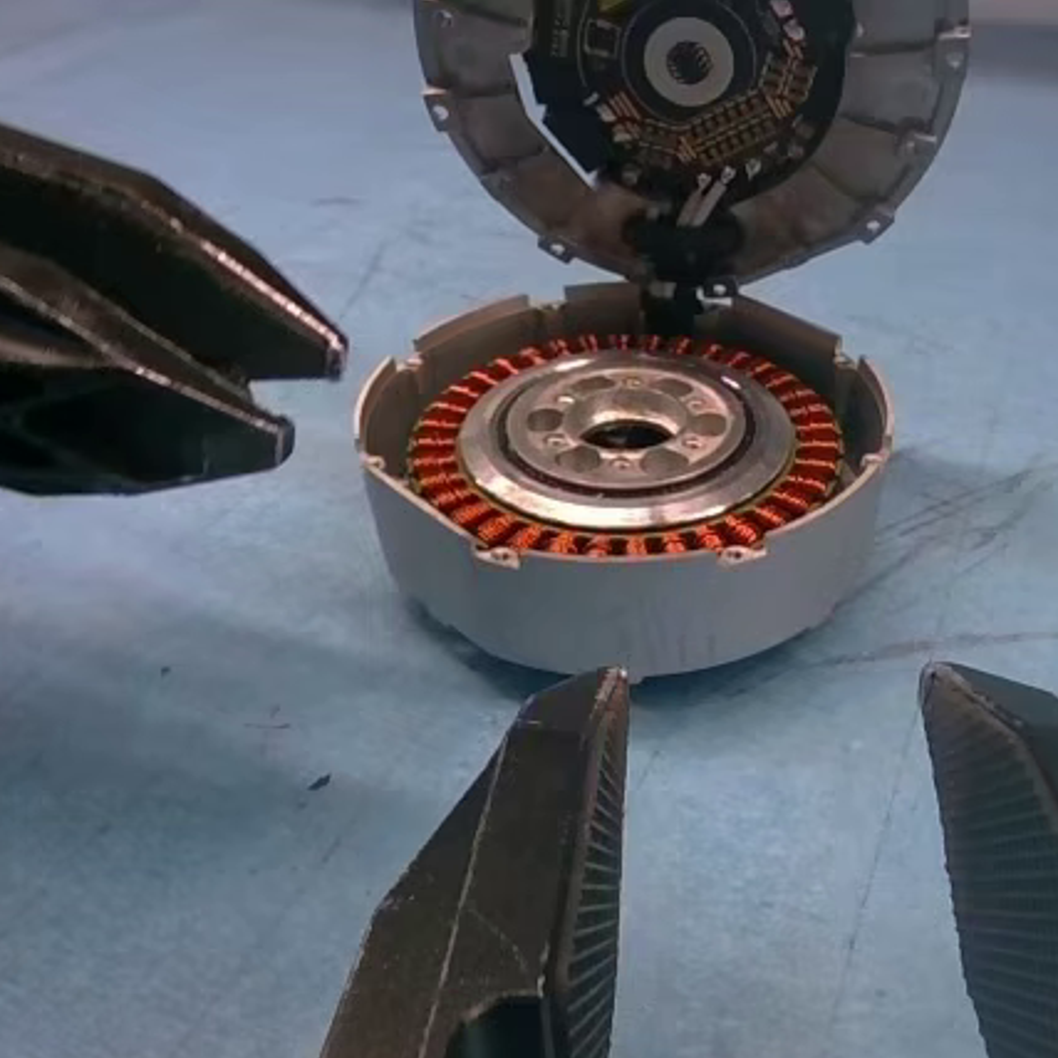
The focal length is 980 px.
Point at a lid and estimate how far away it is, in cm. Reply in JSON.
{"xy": [707, 144], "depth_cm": 19.0}
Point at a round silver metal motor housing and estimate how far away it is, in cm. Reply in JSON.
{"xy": [652, 615], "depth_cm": 15.5}
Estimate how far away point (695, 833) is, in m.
0.150
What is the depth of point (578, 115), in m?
0.189
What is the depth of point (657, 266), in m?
0.212
